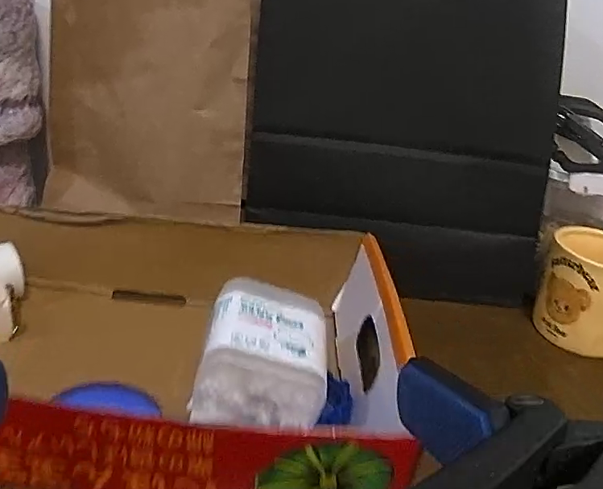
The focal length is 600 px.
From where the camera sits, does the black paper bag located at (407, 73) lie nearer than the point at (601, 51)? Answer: yes
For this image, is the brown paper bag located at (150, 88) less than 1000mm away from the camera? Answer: yes
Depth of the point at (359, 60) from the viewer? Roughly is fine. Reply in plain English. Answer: From where the picture was taken, the point at (359, 60) is about 458mm away.
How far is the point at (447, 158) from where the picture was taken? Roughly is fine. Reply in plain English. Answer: The camera is separated from the point at (447, 158) by 477mm.
